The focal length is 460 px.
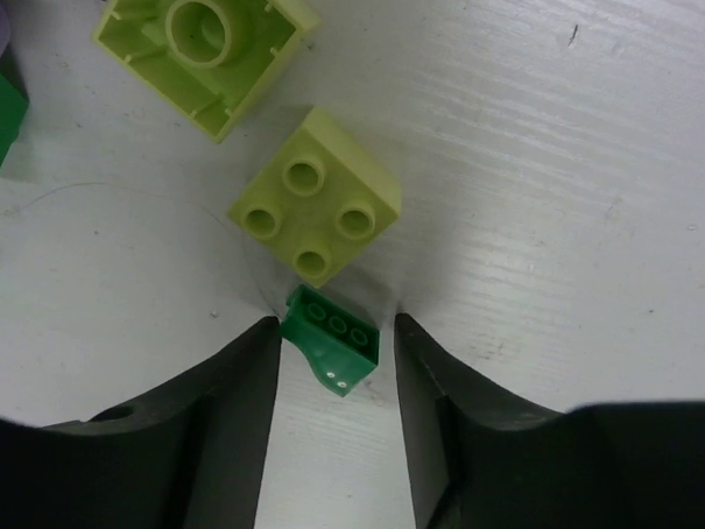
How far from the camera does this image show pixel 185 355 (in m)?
0.168

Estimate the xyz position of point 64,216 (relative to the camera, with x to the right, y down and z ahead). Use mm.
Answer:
(-88, -15, 140)

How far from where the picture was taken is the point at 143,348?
0.168 meters

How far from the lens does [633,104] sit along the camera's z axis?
0.110 m

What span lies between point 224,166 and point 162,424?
8.0cm

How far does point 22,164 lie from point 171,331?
0.068 metres

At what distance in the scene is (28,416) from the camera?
0.196 m

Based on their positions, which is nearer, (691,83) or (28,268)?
(691,83)

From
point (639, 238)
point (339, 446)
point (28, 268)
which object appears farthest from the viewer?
point (339, 446)

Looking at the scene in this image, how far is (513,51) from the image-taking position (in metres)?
0.106

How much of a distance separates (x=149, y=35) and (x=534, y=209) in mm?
103

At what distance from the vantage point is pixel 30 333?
0.169 metres

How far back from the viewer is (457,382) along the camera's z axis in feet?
0.290

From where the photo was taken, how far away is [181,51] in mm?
92

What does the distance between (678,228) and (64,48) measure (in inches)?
6.62

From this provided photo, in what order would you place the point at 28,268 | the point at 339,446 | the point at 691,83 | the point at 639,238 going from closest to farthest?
the point at 691,83 → the point at 639,238 → the point at 28,268 → the point at 339,446

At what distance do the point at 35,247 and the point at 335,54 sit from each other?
115mm

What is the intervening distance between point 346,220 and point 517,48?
0.056 metres

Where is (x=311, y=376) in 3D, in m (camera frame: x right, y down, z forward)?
(-0.015, 0.041, 0.168)

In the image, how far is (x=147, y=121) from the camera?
4.82 inches

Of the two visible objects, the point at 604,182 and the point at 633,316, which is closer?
the point at 604,182

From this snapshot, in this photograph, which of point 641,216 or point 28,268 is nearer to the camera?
point 641,216

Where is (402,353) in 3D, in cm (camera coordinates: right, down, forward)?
(1.4, 2.5, 12.9)
